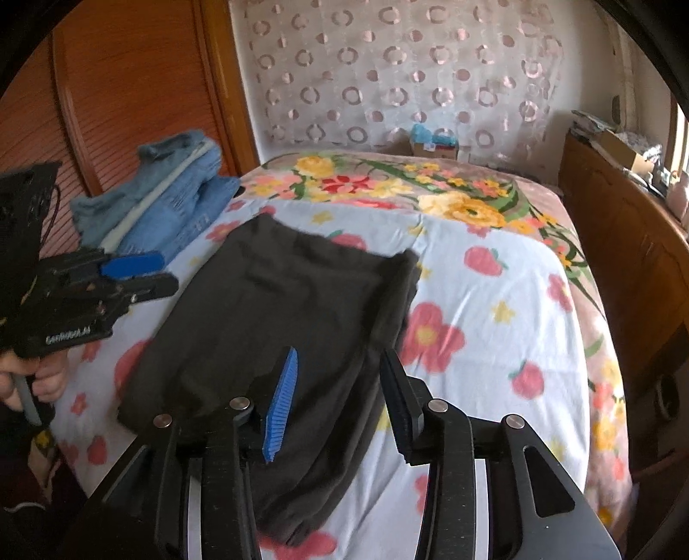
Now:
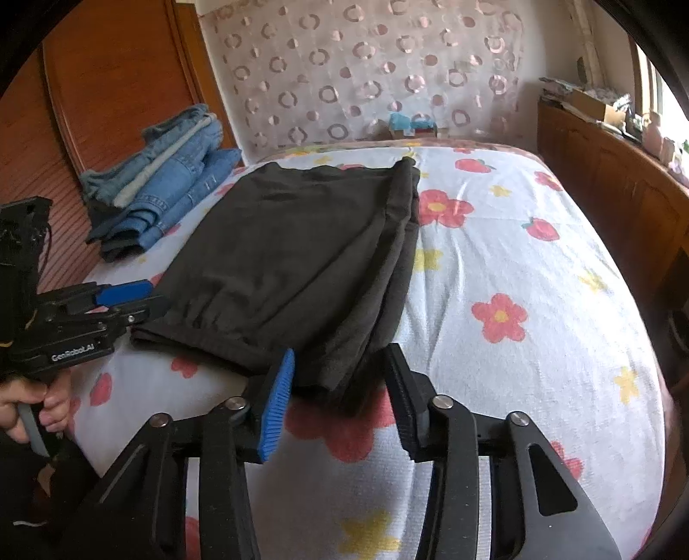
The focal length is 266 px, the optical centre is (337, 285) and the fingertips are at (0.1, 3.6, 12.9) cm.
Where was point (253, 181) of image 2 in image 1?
[241, 248]
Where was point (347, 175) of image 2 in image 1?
[340, 263]
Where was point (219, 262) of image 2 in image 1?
[195, 363]
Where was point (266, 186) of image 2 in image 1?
[253, 258]
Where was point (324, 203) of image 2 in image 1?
[307, 311]
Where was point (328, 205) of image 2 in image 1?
[311, 314]
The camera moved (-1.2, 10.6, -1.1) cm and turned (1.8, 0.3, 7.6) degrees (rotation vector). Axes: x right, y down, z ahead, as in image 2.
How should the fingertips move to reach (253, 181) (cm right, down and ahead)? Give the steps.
In image 1: (241, 248)
Lens distortion: too large to triangulate
Depth ≈ 29.6 cm
Right of the camera ≈ -10.3 cm
Down from the camera ≈ -12.7 cm
Offset = (right, down, depth) - fingertips = (-10.3, -12.7, 29.6) - (0.1, 3.6, 12.9) = (-10.4, -16.3, 16.7) cm
Between the fingers? no
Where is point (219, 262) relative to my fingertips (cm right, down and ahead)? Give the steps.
In image 1: (195, 363)
Lens distortion: too large to triangulate
Depth ≈ 20.2 cm
Right of the camera ≈ -9.7 cm
Down from the camera ≈ -1.9 cm
Offset = (right, down, depth) - fingertips = (-9.7, -1.9, 20.2) - (0.1, 3.6, 12.9) = (-9.8, -5.5, 7.3) cm
Between the fingers? no
